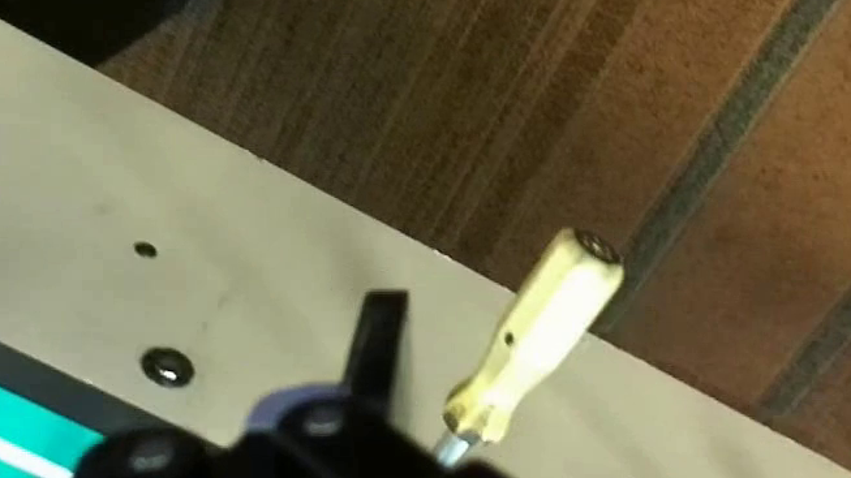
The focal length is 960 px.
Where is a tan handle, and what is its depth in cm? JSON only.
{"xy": [574, 280], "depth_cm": 43.7}
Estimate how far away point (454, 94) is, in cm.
128.0
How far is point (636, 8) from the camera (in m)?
1.222
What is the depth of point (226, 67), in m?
1.280
